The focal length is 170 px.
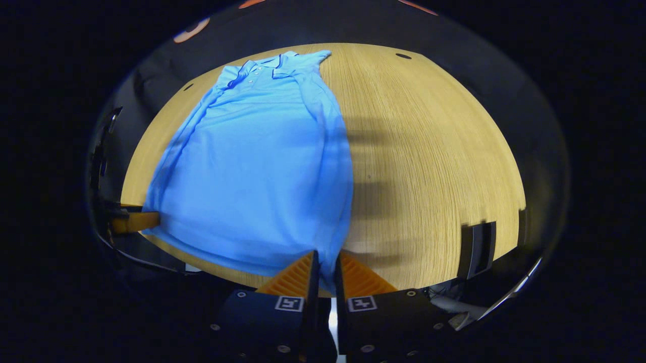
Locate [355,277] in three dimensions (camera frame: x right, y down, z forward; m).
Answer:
(0.023, 0.075, 0.097)

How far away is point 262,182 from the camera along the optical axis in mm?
157

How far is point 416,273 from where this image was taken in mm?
119

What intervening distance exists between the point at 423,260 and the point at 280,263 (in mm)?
140

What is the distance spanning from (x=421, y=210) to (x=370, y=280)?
0.091 meters

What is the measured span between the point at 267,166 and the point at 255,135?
0.056 meters

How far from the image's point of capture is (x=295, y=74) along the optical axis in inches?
8.52

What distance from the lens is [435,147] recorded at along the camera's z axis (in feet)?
0.526

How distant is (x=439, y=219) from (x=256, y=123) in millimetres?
251

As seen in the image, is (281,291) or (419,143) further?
(419,143)

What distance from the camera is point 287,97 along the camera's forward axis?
0.663 feet

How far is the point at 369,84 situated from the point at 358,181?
20.1 cm

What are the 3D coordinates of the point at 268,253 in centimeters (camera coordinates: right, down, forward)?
(-5.3, 7.3, 13.6)

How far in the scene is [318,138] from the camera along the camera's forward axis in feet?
0.550

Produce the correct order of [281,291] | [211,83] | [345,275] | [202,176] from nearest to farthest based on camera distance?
1. [281,291]
2. [345,275]
3. [202,176]
4. [211,83]

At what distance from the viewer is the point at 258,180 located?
0.158 meters

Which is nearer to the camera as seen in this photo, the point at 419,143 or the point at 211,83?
the point at 419,143

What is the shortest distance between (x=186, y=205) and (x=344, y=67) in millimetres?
384

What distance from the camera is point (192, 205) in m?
0.152

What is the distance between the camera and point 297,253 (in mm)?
135

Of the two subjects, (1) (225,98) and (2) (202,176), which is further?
(1) (225,98)

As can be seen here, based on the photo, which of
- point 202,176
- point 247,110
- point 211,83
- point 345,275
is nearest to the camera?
point 345,275

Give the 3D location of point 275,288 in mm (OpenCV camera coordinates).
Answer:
(-32, 77, 83)
